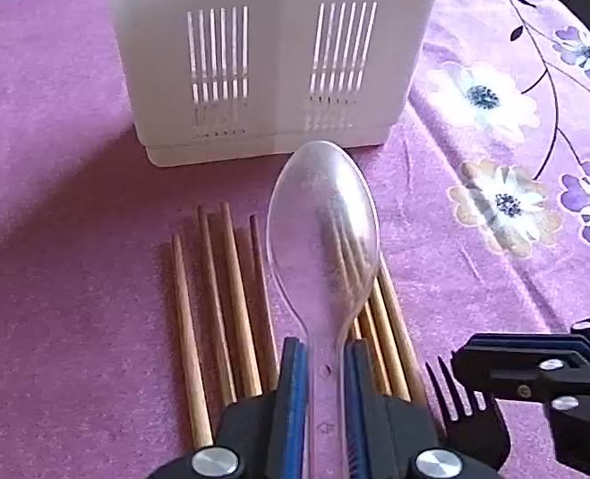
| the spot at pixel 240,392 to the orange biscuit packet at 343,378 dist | Orange biscuit packet not found. |
